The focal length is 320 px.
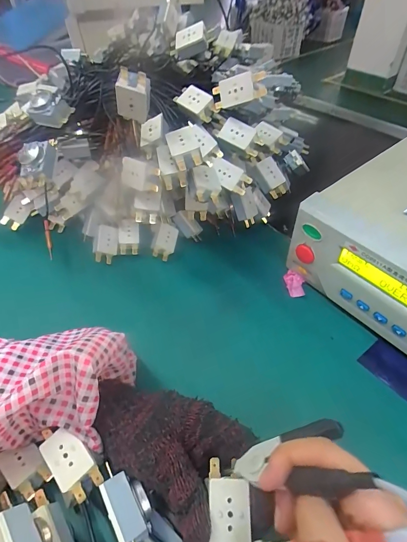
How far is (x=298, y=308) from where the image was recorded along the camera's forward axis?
15.48 inches

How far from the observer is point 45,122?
1.152 ft

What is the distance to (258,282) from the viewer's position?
42.5 cm

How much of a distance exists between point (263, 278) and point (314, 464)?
267 millimetres

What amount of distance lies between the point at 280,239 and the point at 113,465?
35.2 centimetres

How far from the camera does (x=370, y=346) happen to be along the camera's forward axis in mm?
354

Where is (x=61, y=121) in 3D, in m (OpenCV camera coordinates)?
(-0.149, -0.157, 0.341)

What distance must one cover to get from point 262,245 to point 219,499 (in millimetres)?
320

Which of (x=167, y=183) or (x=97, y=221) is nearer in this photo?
(x=167, y=183)

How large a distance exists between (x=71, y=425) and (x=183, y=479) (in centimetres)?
9.0

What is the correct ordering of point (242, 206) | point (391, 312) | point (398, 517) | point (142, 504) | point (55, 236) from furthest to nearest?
point (55, 236), point (242, 206), point (391, 312), point (142, 504), point (398, 517)

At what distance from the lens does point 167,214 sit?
17.69 inches

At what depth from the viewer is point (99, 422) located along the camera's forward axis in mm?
241

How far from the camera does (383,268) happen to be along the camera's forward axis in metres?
0.306

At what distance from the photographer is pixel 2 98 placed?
0.875m

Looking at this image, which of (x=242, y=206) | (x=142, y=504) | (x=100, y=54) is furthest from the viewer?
(x=100, y=54)

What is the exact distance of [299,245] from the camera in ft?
1.226

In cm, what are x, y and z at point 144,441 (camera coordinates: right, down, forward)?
(-4.0, 11.7, 22.2)

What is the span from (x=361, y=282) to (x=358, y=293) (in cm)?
1.4

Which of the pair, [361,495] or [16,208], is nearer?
[361,495]

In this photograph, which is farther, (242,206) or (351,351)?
(242,206)

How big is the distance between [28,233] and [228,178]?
0.303 meters

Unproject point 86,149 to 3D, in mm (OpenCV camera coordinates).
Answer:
(-161, -166, 445)
